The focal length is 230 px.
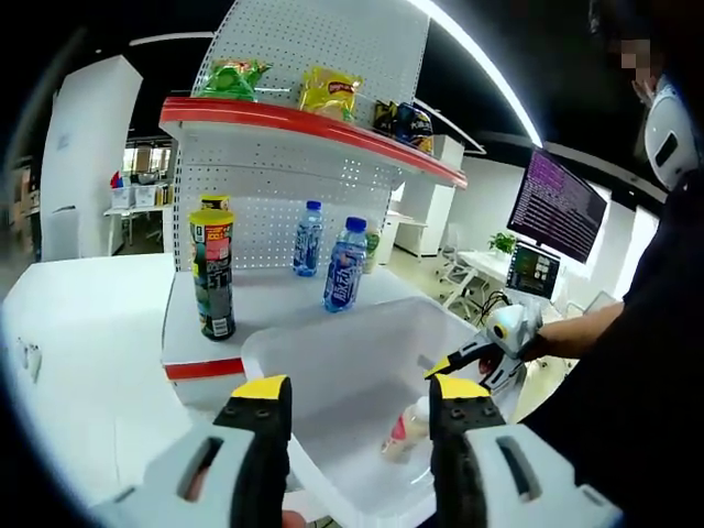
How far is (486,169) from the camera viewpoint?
430.8 cm

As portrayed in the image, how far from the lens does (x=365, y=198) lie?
76.0 centimetres

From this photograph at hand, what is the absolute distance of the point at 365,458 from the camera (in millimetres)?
330

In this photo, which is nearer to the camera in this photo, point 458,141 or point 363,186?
point 363,186

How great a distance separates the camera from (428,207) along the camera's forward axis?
4263 millimetres

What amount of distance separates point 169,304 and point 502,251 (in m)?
3.06

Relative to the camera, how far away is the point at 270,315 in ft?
1.45

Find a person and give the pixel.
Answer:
(649,330)

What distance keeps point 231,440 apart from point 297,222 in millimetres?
664

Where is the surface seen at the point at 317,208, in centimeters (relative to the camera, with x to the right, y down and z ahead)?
(-11.1, -15.6, 59.7)

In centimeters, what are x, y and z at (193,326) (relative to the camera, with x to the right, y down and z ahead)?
(-30.4, 10.8, 33.5)

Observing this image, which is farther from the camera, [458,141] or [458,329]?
[458,141]

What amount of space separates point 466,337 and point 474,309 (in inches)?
105.09

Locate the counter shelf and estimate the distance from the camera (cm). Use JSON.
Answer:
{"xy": [275, 299], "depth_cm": 49.8}

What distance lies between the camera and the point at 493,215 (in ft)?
13.99

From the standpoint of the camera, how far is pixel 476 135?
3585mm

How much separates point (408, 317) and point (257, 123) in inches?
18.28

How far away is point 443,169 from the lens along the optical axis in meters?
0.49

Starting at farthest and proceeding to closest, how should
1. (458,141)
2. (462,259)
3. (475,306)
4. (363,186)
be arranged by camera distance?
(458,141) → (475,306) → (462,259) → (363,186)

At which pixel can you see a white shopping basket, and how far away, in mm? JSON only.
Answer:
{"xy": [330, 363], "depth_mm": 388}

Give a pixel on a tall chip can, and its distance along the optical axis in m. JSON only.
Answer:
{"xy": [211, 273], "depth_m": 0.280}
